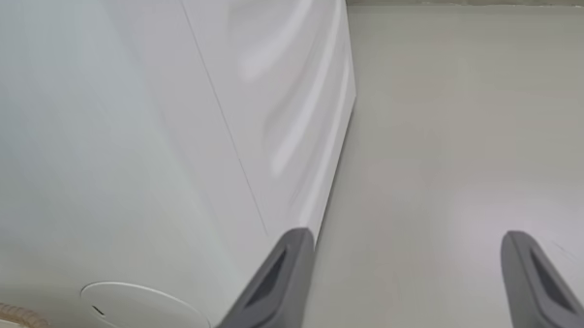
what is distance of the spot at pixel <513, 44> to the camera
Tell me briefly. Roughly 74.4 centimetres.
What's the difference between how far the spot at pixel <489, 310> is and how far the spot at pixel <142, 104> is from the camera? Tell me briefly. Around 17.8 centimetres, I think.
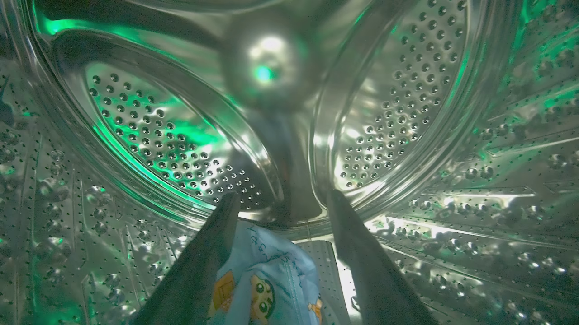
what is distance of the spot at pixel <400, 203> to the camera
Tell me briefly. Roughly 28.3 centimetres.
